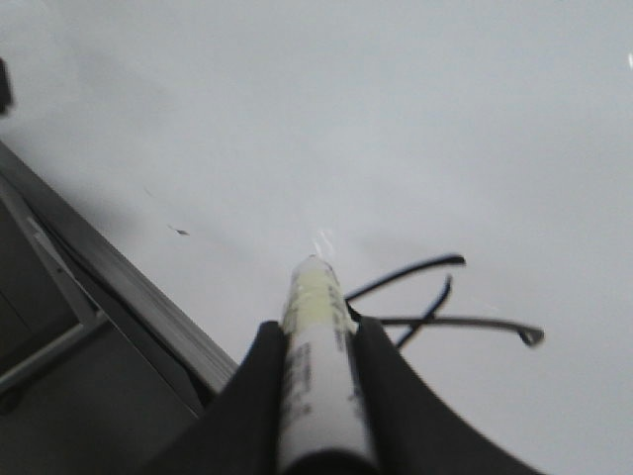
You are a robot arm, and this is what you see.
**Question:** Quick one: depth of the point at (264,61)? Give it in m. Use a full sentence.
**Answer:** In this image, the depth of the point at (264,61) is roughly 0.284 m.

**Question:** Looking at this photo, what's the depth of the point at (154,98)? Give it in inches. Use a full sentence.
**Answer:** The estimated depth of the point at (154,98) from the camera is 12.9 in.

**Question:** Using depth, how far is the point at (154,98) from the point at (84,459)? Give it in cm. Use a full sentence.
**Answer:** The Euclidean distance from the point at (154,98) to the point at (84,459) measures 95.8 cm.

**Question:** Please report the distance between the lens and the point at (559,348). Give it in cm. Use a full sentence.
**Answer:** The camera is separated from the point at (559,348) by 19.3 cm.

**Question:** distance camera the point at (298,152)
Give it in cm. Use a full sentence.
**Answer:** The point at (298,152) lies at roughly 26.2 cm from the camera.

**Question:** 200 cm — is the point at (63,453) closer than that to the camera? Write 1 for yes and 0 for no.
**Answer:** 1

